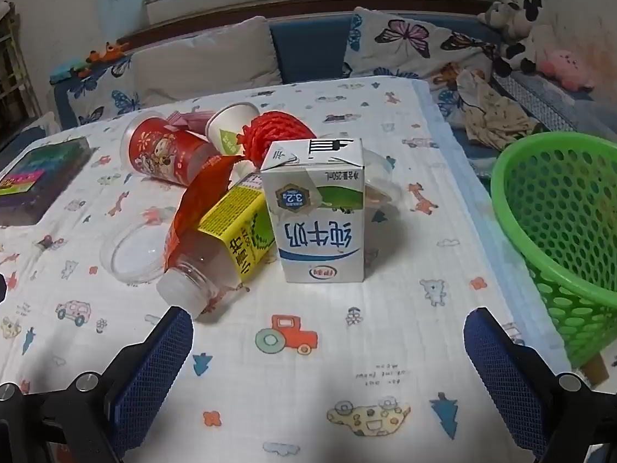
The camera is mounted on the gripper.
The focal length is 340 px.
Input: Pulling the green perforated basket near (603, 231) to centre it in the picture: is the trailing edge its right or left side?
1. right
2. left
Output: 1
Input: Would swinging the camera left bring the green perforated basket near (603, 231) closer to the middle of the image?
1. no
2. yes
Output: 1
